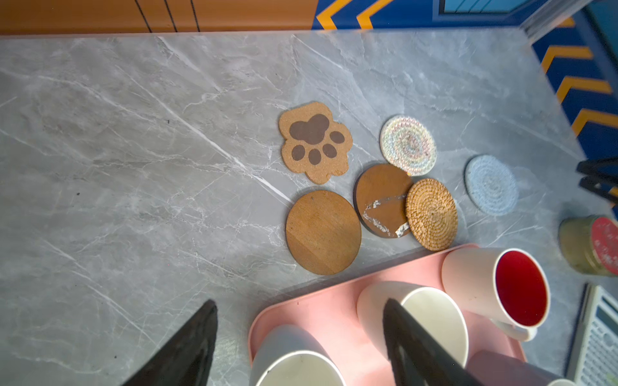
gripper tip distance to the chipped brown wooden disc (m): 0.271
